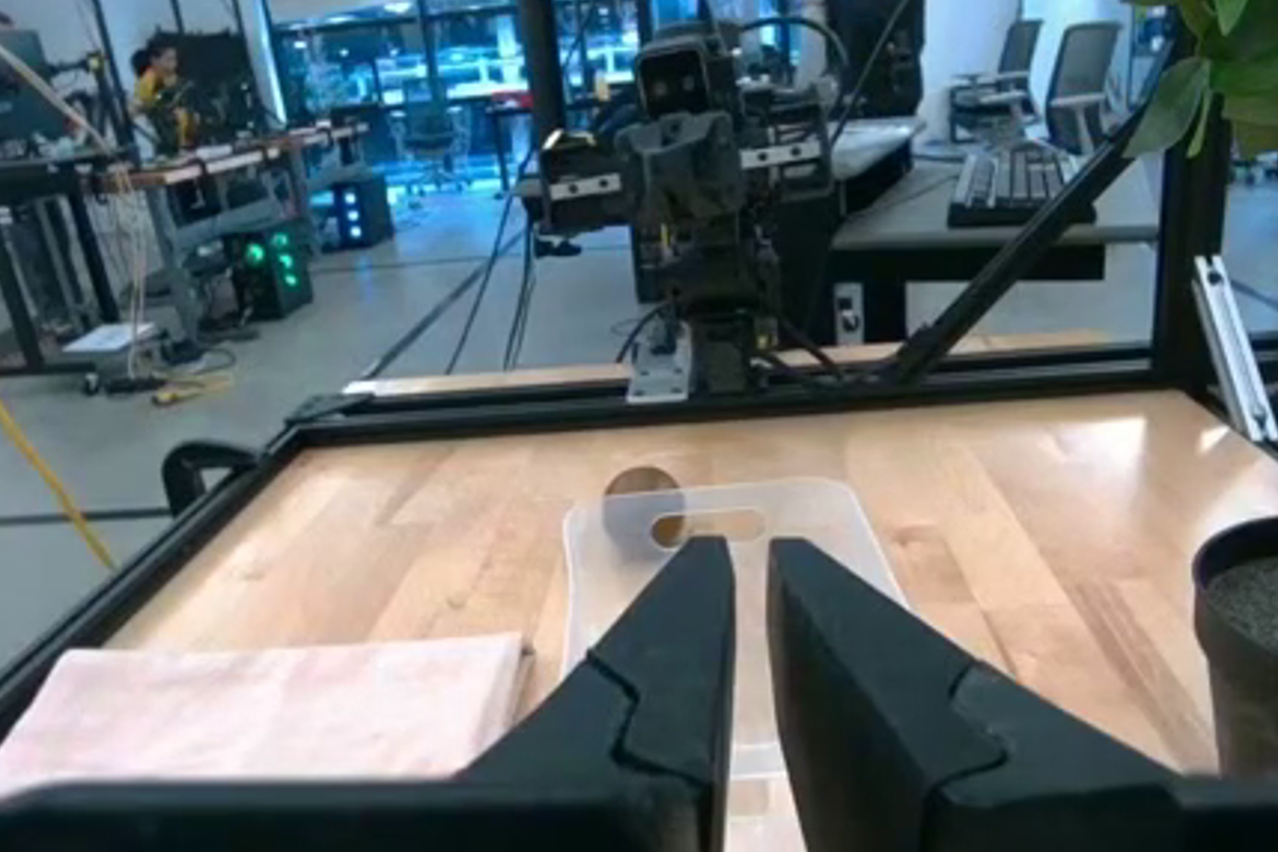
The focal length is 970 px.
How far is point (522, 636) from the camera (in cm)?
47.6
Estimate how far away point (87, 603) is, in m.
0.559
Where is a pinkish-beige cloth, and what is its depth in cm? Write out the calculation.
Position in the image: (382, 710)
Opposite edges: (7, 740), (516, 685)
Apparent size = √((516 - 7)² + (740 - 685)²) = 512 px
Real size ≈ 22.5 cm
Distance = focal length · real size / apparent size = 970 · 22.5 / 512 = 42.6 cm
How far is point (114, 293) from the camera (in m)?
3.913
